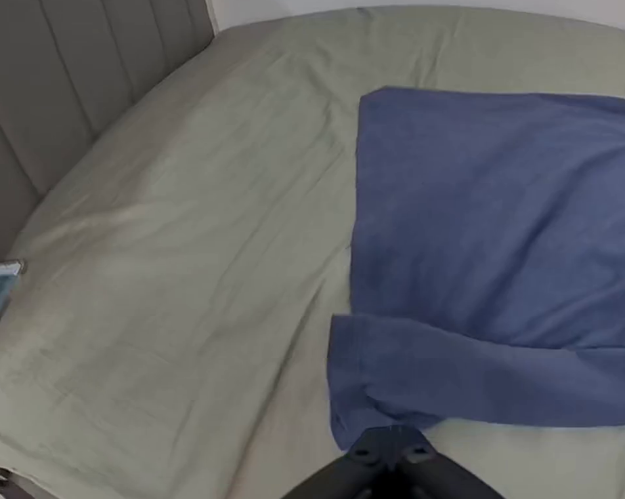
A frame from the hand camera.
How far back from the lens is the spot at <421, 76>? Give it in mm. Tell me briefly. 502 mm.
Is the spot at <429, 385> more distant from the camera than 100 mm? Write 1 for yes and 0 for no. 1
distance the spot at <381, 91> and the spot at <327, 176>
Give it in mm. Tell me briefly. Estimated: 201 mm.
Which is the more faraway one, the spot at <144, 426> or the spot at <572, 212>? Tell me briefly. The spot at <572, 212> is the farther one.
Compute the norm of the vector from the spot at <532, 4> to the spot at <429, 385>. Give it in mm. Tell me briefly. ~1172 mm
